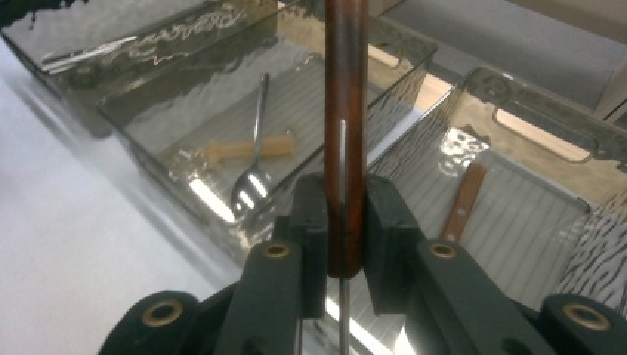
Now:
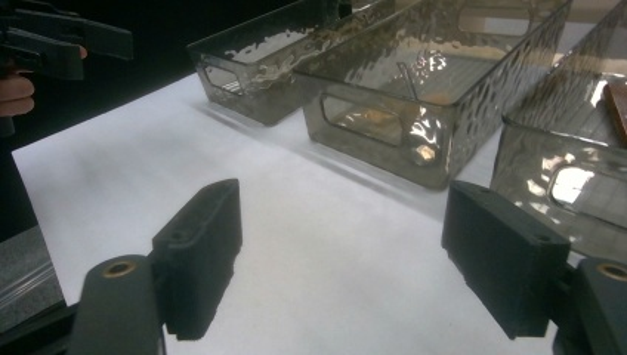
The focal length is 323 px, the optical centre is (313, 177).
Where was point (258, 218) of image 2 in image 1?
[44, 285]
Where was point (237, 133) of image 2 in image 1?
[56, 143]
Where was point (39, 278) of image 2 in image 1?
out of view
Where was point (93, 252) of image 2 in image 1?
out of view
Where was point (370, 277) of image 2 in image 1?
out of view
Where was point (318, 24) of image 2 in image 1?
out of view
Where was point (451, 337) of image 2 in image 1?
out of view
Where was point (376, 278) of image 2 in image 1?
out of view
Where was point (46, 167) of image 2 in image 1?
out of view
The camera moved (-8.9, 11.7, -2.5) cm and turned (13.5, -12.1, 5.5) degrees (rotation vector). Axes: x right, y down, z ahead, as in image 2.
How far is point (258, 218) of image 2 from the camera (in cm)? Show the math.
Same point in image 1: (44, 285)
Lens distortion: small
Corrected for the turn = (44, 285) rotated by (-13.5, 12.1, -5.5) degrees = (135, 378)
Parallax in y = 378 − 218 = 160 px
Pixels from centre = 378 − 177 = 201 px
Depth = (focal length × move down − pixels from centre × move ahead) ÷ parallax = (323 × 11.7 − 201 × (-2.5)) ÷ 160 = (3779.1 − (-502.5)) ÷ 160 = 4281.6 ÷ 160 = 26.8 cm
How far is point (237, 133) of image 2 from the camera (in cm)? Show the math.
Same point in image 1: (56, 143)
Lens distortion: small
Corrected for the turn = (56, 143) rotated by (-13.5, 12.1, -5.5) degrees = (152, 238)
Parallax in y = 238 − 133 = 105 px
Pixels from centre = 238 − 177 = 61 px
Depth = (focal length × move down − pixels from centre × move ahead) ÷ parallax = (323 × 11.7 − 61 × (-2.5)) ÷ 105 = (3779.1 − (-152.5)) ÷ 105 = 3931.6 ÷ 105 = 37.4 cm
